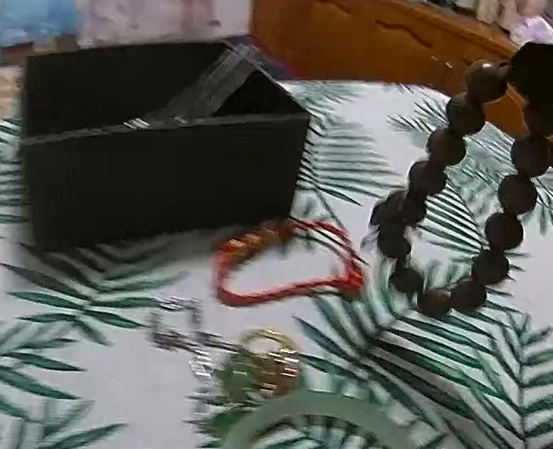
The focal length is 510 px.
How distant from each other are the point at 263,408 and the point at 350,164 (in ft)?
0.633

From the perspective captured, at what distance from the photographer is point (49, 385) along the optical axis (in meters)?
0.153

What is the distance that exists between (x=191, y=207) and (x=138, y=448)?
0.376 ft

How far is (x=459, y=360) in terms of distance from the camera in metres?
0.195

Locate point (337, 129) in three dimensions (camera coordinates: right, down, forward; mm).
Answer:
(44, -69, 358)

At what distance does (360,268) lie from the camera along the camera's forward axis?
22.9cm

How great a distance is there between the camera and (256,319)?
0.195 m

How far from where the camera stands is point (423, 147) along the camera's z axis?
14.33 inches

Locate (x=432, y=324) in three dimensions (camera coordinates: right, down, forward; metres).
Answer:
(0.069, 0.042, 0.210)

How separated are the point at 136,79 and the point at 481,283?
22.9 cm

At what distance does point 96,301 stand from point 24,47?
5.923 ft

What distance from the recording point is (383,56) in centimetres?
164.2

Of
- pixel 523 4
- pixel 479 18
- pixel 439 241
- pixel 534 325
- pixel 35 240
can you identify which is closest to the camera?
pixel 35 240

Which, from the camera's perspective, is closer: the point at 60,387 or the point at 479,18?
the point at 60,387

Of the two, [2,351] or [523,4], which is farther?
[523,4]

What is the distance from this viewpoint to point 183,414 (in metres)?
0.154

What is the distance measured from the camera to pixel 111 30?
1.950 metres

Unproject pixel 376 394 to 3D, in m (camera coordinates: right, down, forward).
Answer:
(0.037, 0.061, 0.174)

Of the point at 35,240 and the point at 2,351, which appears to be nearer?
the point at 2,351

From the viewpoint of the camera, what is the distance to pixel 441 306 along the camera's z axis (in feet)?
0.614

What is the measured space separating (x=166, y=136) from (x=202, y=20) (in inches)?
84.11

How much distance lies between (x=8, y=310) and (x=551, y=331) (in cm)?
24.9

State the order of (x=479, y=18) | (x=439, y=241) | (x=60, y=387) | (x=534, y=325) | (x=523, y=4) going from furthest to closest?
(x=479, y=18)
(x=523, y=4)
(x=439, y=241)
(x=534, y=325)
(x=60, y=387)
